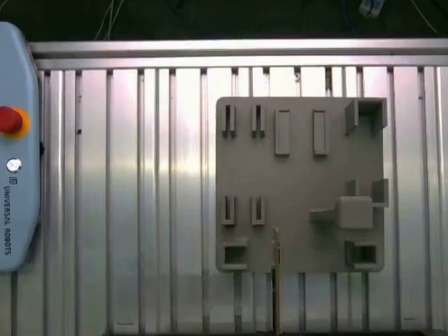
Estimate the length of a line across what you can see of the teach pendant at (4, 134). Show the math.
Actual size ≈ 29.4 cm
Opposite edges: (4, 23), (4, 272)
Size in the image = 272 − 23 = 249 px
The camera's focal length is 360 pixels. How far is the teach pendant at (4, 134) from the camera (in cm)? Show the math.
Depth = focal length × actual size ÷ size in the image = 360 × 29.4 ÷ 249 = 42.5 cm
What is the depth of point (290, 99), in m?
0.45
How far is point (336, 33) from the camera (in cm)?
130.6
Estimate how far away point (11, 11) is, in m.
1.31
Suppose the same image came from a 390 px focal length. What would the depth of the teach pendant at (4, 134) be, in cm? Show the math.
Depth = focal length × actual size ÷ size in the image = 390 × 29.4 ÷ 249 = 46.0 cm
